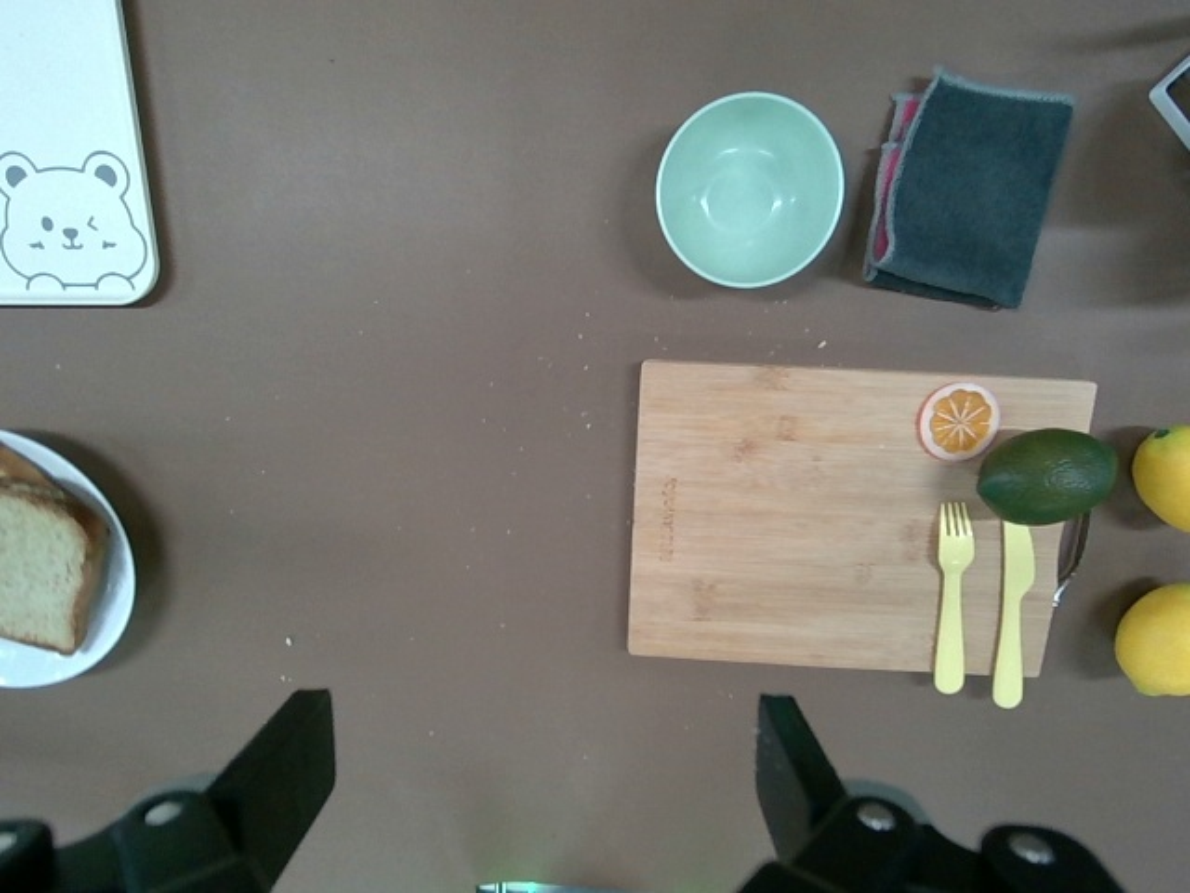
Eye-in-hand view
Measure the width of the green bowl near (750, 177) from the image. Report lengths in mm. The span of the green bowl near (750, 177) from edge to edge is 118 mm.
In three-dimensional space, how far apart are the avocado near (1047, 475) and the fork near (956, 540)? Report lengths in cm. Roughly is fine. The direct distance between the avocado near (1047, 475) and the fork near (956, 540) works out to 8 cm.
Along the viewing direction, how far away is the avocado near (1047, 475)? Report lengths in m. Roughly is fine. Looking through the camera, the avocado near (1047, 475) is about 0.47 m away.
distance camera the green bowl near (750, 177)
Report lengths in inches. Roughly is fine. The distance from the camera to the green bowl near (750, 177) is 19 in.
